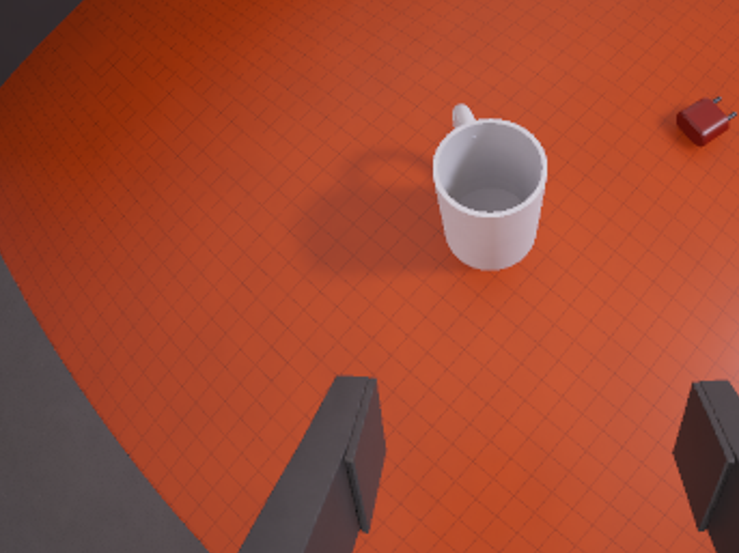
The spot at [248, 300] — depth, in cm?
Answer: around 43.0 cm
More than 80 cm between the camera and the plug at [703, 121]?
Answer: no
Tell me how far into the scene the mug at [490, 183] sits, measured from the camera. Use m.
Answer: around 0.407 m
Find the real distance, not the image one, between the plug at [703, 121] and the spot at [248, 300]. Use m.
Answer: around 0.386 m
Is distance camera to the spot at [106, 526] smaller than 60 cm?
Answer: no
